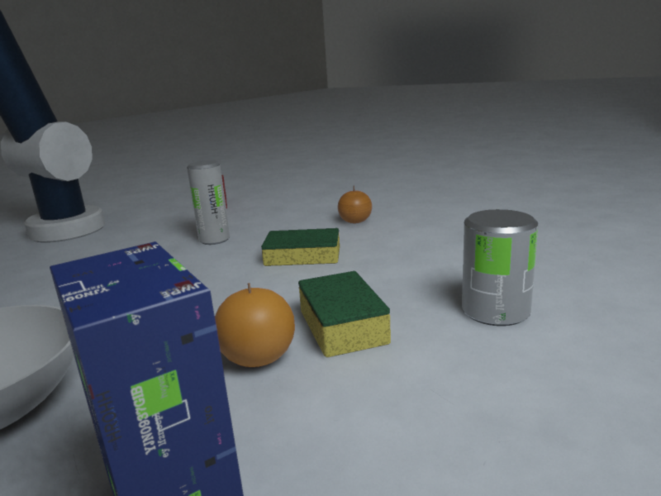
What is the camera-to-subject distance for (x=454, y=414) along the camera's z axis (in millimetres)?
411

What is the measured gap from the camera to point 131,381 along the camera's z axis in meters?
0.248

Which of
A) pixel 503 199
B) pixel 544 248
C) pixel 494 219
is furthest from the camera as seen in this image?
pixel 503 199

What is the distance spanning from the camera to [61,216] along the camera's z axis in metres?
0.932

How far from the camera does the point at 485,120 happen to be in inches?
84.51

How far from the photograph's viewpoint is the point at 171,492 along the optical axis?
0.277 meters

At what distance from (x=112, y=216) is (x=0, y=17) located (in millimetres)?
404

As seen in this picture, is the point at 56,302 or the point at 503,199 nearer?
the point at 56,302

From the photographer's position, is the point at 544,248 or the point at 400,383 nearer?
the point at 400,383

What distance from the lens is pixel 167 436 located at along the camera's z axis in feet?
0.875

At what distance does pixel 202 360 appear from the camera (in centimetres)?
26.7

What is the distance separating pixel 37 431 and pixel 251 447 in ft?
0.621

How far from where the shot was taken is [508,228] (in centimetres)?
49.9

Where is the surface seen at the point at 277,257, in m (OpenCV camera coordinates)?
(-0.078, 0.014, 0.734)

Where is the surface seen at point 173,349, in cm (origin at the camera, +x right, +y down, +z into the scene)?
(-8.0, 5.1, 25.6)

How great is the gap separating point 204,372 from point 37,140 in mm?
774

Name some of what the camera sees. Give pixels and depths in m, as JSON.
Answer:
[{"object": "sponge", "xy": [301, 247], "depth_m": 0.727}, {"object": "can", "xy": [208, 202], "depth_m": 0.820}, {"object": "box", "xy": [150, 372], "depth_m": 0.252}]

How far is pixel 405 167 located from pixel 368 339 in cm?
90.3
